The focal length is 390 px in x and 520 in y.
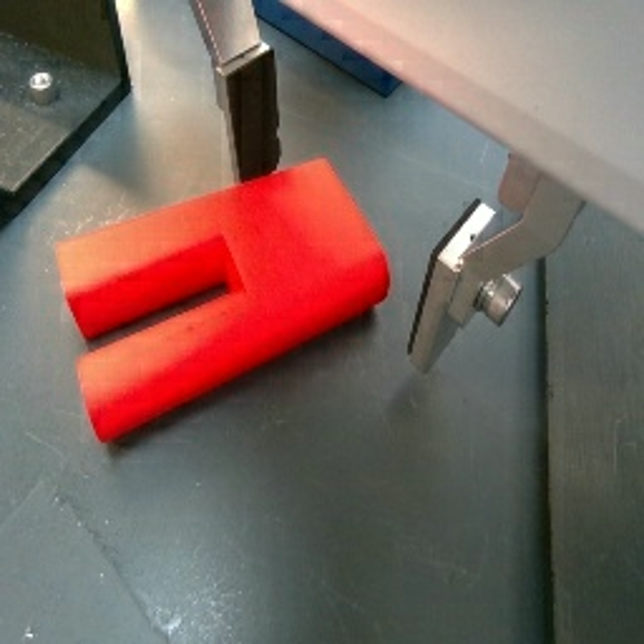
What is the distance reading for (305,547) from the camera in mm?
111

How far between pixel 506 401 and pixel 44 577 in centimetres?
14.8

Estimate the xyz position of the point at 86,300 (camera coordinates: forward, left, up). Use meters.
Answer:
(0.120, 0.070, 0.005)

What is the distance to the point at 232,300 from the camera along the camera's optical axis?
123 millimetres

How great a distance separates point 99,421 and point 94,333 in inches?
1.27

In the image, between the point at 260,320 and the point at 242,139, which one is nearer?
the point at 260,320

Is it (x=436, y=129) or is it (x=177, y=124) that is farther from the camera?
(x=436, y=129)

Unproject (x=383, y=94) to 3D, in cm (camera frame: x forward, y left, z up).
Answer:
(22.4, -4.0, 9.8)

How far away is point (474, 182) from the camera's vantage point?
0.199 m

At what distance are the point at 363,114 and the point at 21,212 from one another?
6.47 inches

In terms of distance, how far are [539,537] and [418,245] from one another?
3.74 inches

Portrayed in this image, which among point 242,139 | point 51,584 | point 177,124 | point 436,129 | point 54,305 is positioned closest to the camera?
point 51,584

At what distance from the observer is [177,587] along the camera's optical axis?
103 millimetres

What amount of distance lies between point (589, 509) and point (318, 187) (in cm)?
11.7

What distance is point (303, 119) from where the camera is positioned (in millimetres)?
206

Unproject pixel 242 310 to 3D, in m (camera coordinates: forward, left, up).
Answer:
(0.122, 0.022, 0.003)

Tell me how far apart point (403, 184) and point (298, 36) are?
10.9 centimetres

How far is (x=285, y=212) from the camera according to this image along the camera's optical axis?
0.143 metres

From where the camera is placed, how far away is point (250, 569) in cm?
10.7

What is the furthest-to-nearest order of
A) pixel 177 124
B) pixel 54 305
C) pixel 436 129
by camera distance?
1. pixel 436 129
2. pixel 177 124
3. pixel 54 305

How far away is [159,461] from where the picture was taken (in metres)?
0.117

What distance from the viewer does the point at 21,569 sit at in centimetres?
10.0
